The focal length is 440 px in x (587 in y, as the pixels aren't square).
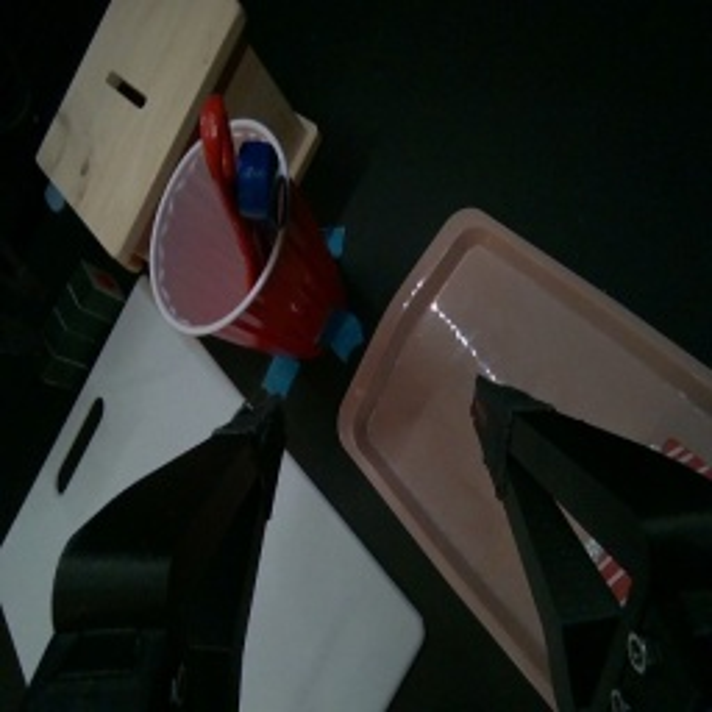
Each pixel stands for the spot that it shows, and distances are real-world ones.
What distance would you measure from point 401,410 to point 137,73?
0.288 meters

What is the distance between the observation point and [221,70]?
0.310 metres

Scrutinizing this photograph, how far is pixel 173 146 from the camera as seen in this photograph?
12.08 inches

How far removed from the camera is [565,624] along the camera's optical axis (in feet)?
0.328

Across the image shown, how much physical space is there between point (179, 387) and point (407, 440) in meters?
0.236

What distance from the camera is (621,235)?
270mm

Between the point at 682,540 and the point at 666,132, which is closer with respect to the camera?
the point at 682,540

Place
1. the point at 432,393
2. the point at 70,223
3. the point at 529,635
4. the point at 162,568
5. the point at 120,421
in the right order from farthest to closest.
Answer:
the point at 70,223
the point at 120,421
the point at 432,393
the point at 529,635
the point at 162,568

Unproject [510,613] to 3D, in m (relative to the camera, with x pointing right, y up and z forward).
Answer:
(0.090, -0.111, 0.252)

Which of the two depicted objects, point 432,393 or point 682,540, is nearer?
point 682,540

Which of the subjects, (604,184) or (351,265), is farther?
(351,265)

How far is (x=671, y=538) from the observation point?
71 millimetres

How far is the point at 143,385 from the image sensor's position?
44.4cm

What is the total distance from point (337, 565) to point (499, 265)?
19.3cm

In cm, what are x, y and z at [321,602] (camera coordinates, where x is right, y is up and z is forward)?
(-2.4, -13.0, 30.8)

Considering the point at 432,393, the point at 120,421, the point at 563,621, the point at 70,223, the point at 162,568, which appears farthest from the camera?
the point at 70,223

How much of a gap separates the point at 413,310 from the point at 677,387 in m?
0.160

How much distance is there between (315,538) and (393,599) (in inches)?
2.66

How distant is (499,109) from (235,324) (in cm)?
23.1

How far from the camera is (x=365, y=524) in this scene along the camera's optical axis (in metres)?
0.307

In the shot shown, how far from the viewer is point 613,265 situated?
268 millimetres

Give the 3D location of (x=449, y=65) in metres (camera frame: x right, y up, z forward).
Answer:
(0.077, 0.180, 0.357)

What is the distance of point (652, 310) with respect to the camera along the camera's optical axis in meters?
0.253
